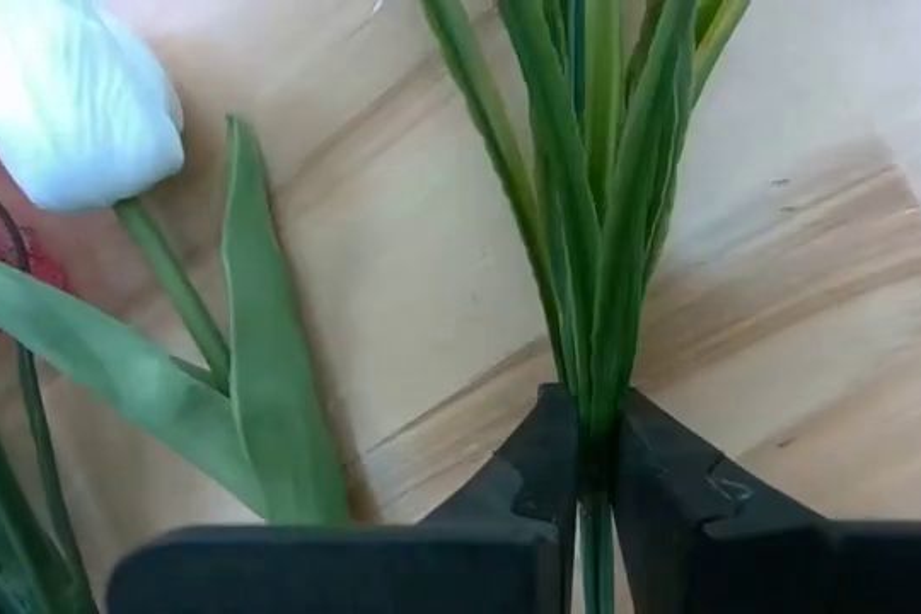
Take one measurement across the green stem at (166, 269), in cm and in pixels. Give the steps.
True span ≈ 3.5 cm
Endpoints: (127, 199), (227, 376)
Span in the image = √((227 − 127)² + (376 − 199)²) = 203 px
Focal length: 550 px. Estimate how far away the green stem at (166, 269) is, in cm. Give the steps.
Depth = focal length × true span / span in the image = 550 × 3.5 / 203 = 9.5 cm
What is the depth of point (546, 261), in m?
0.103
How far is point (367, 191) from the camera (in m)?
0.107
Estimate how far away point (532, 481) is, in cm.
6.7
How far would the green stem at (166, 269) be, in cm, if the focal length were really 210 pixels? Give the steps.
Depth = focal length × true span / span in the image = 210 × 3.5 / 203 = 3.6 cm
